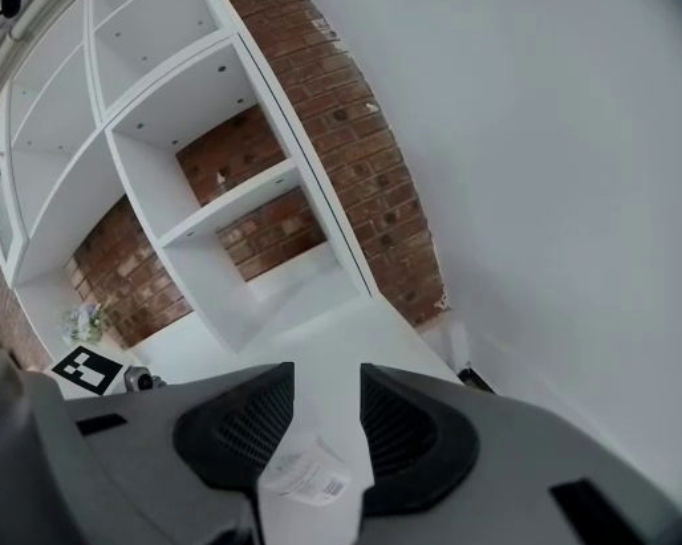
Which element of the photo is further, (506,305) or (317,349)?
(506,305)

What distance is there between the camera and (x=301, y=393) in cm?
22.6

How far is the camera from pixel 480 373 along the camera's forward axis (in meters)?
0.725

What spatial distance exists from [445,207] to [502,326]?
38.8cm

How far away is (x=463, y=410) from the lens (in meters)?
0.049

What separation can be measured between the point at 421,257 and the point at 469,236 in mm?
219

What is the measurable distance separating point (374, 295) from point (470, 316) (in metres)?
0.528

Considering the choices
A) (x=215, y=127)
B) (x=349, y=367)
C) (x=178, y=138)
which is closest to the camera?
(x=349, y=367)

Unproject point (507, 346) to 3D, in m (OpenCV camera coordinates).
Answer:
(0.510, 0.228, 0.505)

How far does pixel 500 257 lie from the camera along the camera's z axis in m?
0.413

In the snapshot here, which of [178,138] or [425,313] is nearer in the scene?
[178,138]

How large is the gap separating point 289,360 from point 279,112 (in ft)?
1.214

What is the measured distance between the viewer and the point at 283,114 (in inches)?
9.28

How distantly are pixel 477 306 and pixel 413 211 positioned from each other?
0.380m

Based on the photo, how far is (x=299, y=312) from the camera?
15.35 inches

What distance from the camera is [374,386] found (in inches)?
3.24

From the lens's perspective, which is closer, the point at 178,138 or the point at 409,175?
the point at 178,138

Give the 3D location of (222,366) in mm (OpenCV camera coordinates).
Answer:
(-228, 186, 334)

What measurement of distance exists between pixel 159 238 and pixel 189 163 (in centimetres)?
37.4

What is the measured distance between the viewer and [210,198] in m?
0.508

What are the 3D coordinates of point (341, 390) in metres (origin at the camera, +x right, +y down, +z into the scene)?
(0.002, 0.134, 0.210)

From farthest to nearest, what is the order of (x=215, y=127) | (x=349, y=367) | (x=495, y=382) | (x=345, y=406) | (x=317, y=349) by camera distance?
(x=495, y=382) > (x=215, y=127) > (x=317, y=349) > (x=349, y=367) > (x=345, y=406)

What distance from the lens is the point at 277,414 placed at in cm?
8.2
